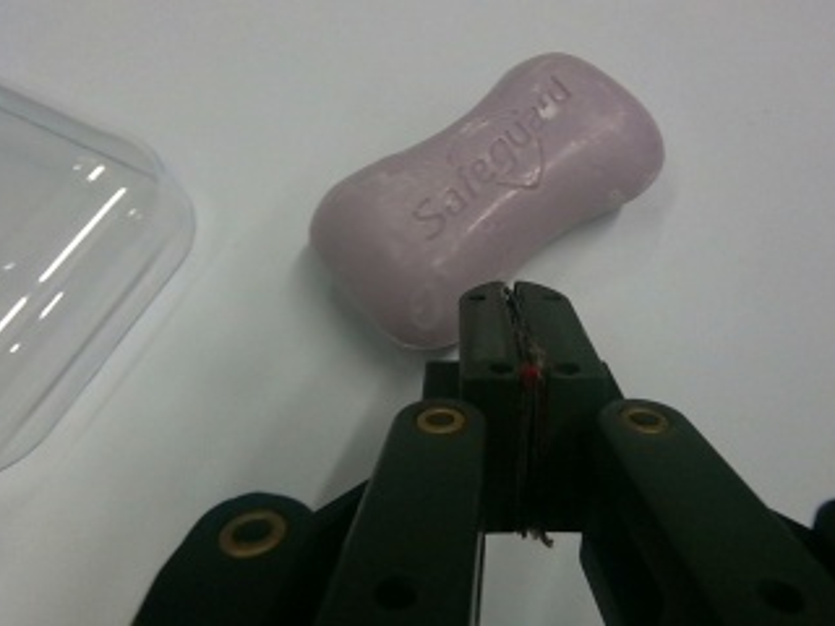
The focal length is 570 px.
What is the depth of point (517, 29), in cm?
19.7
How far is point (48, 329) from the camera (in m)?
0.15
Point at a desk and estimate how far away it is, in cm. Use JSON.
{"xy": [765, 236], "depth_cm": 16.4}
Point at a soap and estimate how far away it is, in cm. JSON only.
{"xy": [491, 196], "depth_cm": 13.0}
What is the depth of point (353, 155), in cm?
17.4
